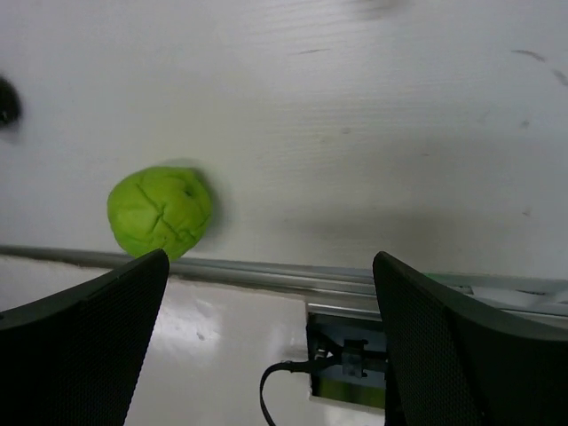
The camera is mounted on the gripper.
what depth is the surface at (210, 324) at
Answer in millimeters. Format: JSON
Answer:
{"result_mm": 334}
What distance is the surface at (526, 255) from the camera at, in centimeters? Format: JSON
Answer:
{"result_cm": 22.5}
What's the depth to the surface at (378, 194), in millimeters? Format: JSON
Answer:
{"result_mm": 233}
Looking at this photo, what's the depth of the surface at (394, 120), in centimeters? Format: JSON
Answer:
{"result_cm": 20.8}
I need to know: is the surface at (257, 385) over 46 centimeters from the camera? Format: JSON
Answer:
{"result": false}
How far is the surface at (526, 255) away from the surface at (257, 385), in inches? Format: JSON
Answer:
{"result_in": 10.9}
